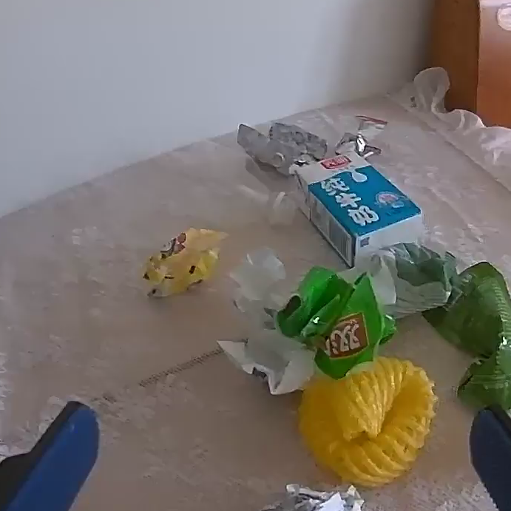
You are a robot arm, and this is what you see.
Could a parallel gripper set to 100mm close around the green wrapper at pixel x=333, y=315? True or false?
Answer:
true
